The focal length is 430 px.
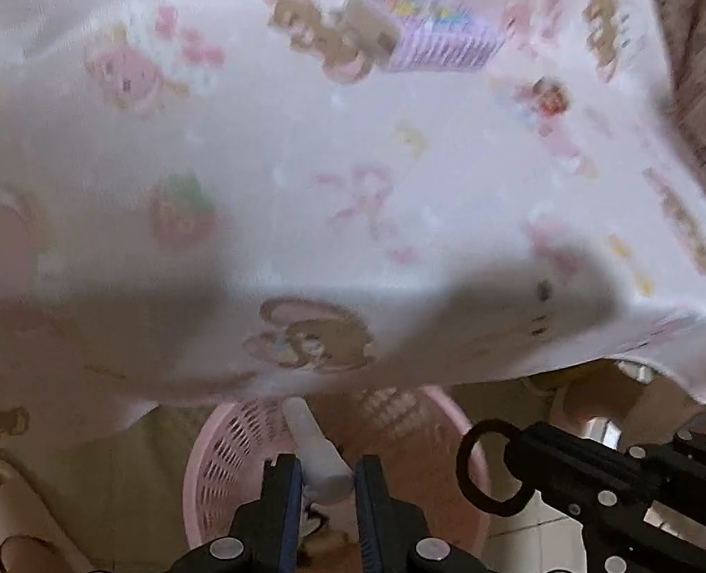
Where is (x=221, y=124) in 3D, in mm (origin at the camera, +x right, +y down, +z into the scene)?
(-49, -64, 151)

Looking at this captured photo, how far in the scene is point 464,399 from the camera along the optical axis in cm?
58.4

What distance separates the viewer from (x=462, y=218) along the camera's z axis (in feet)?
0.512

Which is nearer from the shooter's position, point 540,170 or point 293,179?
point 293,179

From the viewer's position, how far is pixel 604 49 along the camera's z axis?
284 millimetres

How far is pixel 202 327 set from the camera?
0.134 meters

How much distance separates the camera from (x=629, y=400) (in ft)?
1.577

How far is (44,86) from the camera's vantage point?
0.476 ft

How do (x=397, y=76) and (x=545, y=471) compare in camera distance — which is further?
(x=397, y=76)

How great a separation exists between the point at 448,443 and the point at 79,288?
0.324 m

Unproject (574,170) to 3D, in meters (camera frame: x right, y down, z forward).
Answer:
(0.116, -0.065, 0.198)

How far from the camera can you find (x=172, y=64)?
0.165 metres

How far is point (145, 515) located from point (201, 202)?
0.451 meters

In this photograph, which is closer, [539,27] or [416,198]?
[416,198]

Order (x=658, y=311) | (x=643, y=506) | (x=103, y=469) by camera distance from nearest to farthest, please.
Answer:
1. (x=643, y=506)
2. (x=658, y=311)
3. (x=103, y=469)

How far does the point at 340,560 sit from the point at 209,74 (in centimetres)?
49.8

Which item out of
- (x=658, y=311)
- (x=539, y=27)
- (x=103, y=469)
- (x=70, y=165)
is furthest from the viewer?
(x=103, y=469)

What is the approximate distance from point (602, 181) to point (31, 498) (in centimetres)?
61.9

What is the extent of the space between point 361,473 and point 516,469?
0.074 m

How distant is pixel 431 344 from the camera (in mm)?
179

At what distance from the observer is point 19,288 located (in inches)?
4.08

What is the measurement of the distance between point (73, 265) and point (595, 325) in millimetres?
207

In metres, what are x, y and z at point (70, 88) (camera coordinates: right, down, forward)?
(-0.122, -0.096, 0.147)
